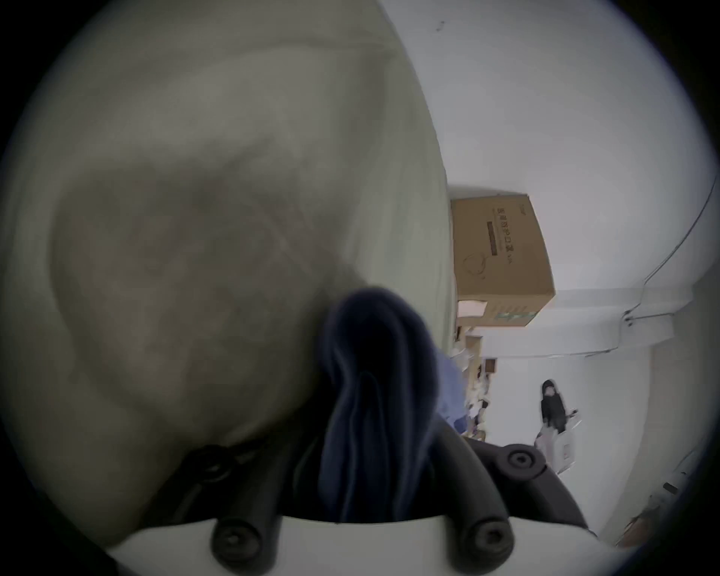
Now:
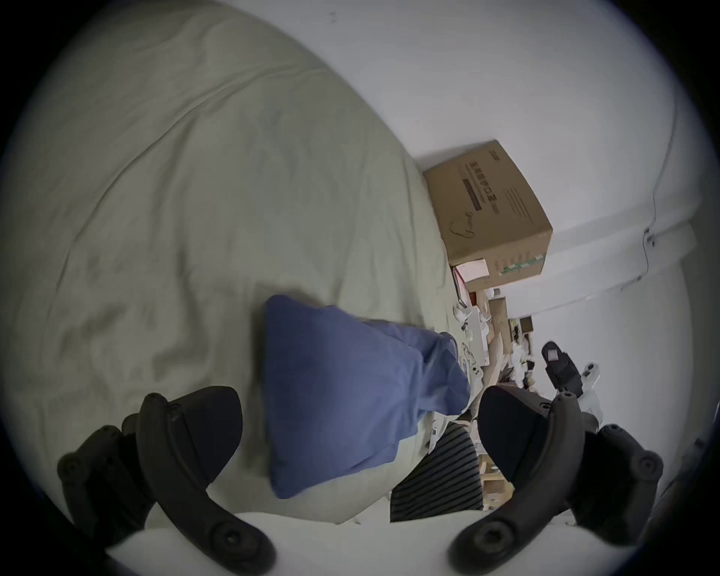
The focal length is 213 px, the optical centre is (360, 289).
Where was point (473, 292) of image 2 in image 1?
[459, 326]
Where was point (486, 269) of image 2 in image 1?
[482, 311]
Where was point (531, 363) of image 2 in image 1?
[485, 403]
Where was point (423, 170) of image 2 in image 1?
[452, 199]
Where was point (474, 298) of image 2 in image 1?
[458, 332]
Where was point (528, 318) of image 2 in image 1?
[493, 360]
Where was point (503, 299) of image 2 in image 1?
[479, 339]
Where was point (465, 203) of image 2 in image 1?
[483, 245]
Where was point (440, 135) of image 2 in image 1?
[481, 173]
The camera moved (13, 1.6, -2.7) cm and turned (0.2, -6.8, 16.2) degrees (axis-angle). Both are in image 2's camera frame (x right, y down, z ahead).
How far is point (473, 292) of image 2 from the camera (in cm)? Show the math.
In image 1: (459, 326)
Lens distortion: too large to triangulate
Depth by eye ≈ 121.6 cm
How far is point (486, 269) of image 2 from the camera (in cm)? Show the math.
In image 1: (482, 311)
Lens distortion: too large to triangulate
Depth by eye ≈ 93.3 cm
